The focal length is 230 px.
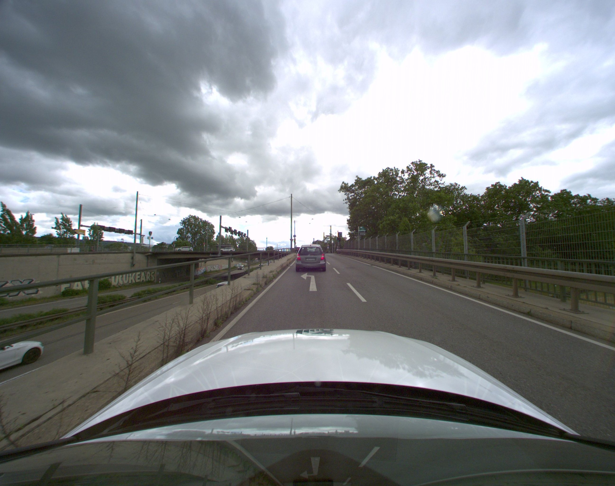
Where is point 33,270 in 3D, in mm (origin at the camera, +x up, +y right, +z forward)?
(-3508, -34341, 28361)

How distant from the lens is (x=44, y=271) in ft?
97.0

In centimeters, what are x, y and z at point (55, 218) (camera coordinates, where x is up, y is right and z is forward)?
(436, -4820, 4321)

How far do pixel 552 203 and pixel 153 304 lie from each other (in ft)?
219

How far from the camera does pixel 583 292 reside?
5045 mm

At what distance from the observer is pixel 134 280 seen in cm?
4482

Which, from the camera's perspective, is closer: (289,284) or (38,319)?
(289,284)

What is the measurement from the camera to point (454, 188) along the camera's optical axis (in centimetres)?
5266

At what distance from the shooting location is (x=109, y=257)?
39372mm

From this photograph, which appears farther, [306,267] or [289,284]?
[306,267]

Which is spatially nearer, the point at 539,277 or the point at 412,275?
the point at 539,277

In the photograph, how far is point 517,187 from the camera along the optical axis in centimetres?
4929

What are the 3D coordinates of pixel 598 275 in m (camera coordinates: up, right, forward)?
(-0.61, 5.21, 4.18)

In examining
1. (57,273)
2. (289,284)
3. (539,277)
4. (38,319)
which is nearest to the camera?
(539,277)

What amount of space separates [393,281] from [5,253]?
161 ft

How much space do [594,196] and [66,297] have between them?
9898cm

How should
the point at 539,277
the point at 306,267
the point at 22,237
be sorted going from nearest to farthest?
the point at 539,277, the point at 306,267, the point at 22,237

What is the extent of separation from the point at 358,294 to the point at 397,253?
33.9ft

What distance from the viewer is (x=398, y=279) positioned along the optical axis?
9.91 metres

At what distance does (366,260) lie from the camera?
67.1 feet

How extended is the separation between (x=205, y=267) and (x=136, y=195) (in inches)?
1527

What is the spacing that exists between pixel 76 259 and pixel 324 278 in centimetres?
4220

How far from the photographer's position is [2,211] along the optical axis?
1548 inches
